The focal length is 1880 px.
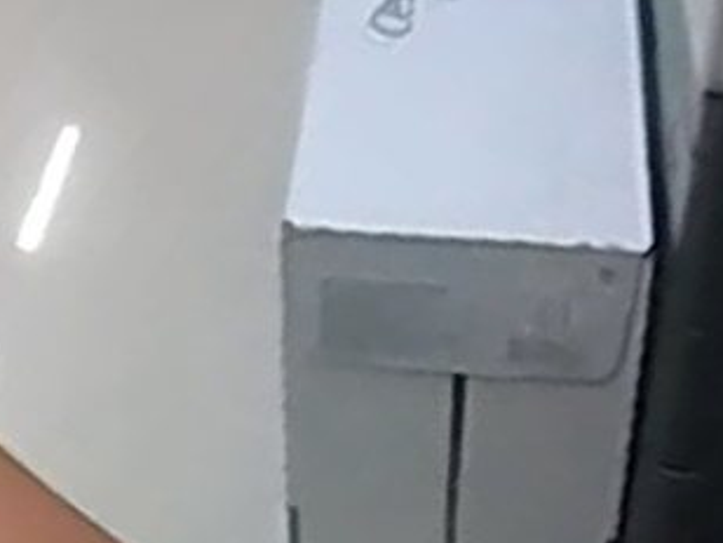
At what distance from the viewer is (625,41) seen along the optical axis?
3.465 feet

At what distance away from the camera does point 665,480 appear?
0.986 m

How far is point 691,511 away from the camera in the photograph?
0.989 m

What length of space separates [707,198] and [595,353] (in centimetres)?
12.2

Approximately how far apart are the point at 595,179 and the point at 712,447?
14.9 centimetres

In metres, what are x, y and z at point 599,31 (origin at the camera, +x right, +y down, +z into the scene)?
(0.136, -0.137, 1.070)

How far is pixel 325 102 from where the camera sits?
1002 mm

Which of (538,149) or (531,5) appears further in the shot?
(531,5)

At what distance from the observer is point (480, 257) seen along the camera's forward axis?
94.0 centimetres

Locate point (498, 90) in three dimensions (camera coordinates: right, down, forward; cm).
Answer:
(7.6, -10.0, 103.1)

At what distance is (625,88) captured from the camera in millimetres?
1029

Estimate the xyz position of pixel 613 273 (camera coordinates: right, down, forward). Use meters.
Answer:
(0.125, 0.001, 0.934)

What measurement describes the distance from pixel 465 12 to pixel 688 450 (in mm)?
290

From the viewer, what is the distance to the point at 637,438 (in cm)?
99.0

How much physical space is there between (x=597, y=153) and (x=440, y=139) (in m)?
0.083

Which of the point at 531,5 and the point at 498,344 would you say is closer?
the point at 498,344

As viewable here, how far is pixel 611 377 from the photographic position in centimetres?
97.6

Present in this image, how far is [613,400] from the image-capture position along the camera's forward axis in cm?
98.5

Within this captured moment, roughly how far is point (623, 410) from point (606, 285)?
81 mm

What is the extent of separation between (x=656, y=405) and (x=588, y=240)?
0.102m

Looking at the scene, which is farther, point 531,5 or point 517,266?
point 531,5
